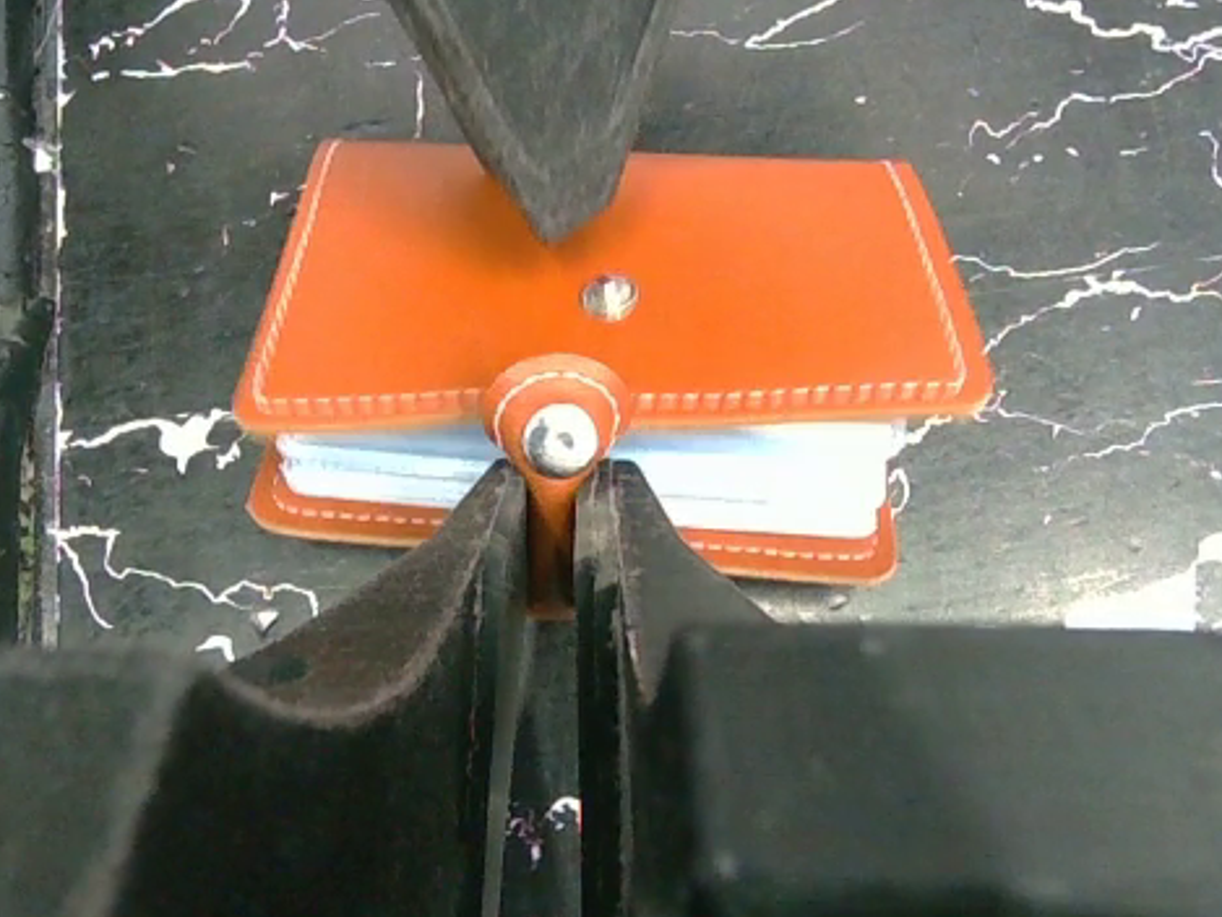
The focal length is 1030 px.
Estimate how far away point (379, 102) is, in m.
0.21
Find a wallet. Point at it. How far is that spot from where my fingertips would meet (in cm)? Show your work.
Where the fingertips would meet: pixel (555, 477), depth ~ 14.9 cm
Wallet: pixel (769, 306), depth ~ 14.9 cm
Forward = object depth - fingertip depth = 14.9 - 14.9 = 0.0 cm
Right of the fingertips ~ 3.1 cm
Down from the fingertips ~ -2.5 cm
Distance = sqrt(forward**2 + right**2 + down**2) = sqrt(0.0**2 + 3.1**2 + (-2.5)**2) = 4.0 cm
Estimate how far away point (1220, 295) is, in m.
0.20
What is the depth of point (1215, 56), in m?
0.22
